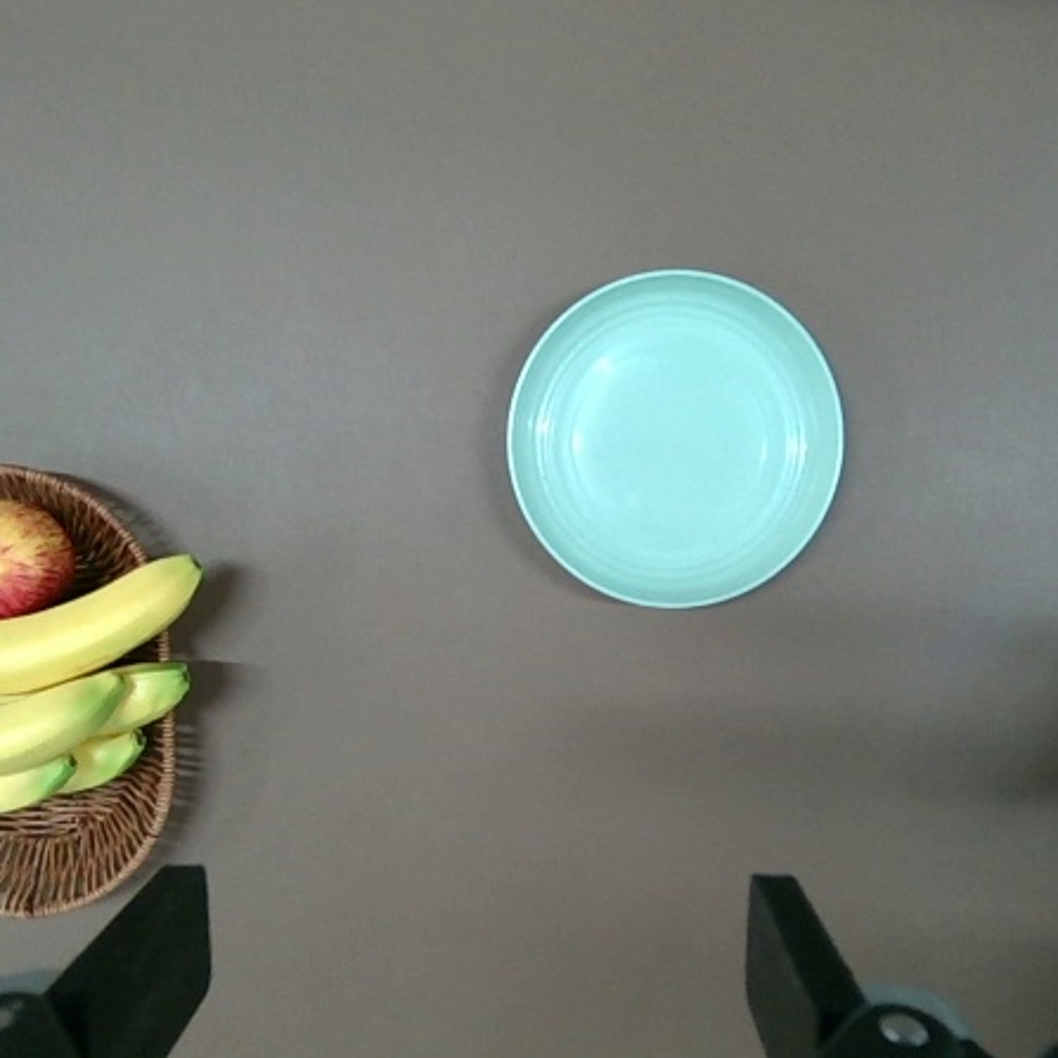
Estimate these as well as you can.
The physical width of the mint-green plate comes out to 200 mm.
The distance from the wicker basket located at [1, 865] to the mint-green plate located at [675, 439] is 502 mm.
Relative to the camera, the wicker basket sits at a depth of 577 mm.
